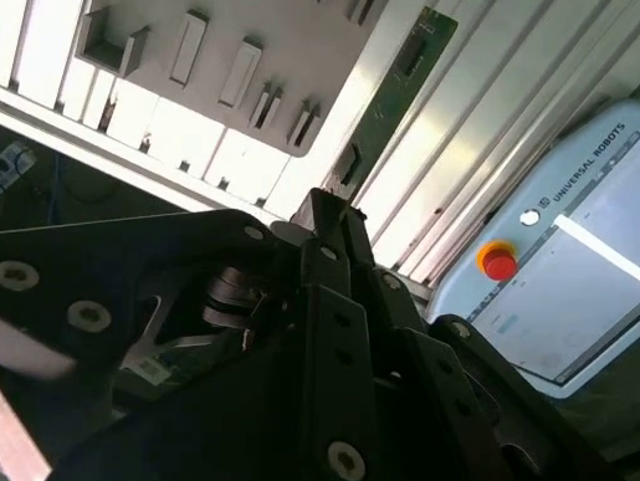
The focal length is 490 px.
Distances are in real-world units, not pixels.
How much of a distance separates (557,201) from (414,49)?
0.337 m

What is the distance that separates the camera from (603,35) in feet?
1.345

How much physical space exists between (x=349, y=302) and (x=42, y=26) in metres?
0.414

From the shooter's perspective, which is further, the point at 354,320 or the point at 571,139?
the point at 571,139

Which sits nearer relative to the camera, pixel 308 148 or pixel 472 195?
pixel 308 148

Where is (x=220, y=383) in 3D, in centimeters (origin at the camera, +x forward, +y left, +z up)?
(7.6, 1.6, -2.2)

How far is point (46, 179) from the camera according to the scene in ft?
4.324

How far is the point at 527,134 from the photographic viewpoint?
0.453 meters

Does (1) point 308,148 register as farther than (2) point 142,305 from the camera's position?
Yes

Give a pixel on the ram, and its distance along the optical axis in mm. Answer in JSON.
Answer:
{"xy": [393, 95], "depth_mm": 171}

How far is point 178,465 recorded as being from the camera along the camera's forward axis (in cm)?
6.1

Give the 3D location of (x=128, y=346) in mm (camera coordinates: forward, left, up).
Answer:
(73, 29, -16)

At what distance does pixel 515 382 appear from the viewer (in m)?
0.113

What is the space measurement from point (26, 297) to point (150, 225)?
0.032 metres

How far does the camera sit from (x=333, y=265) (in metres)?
0.123

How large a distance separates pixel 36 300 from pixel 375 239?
45.1cm

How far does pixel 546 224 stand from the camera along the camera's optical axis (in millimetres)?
464

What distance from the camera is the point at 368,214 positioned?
493 millimetres
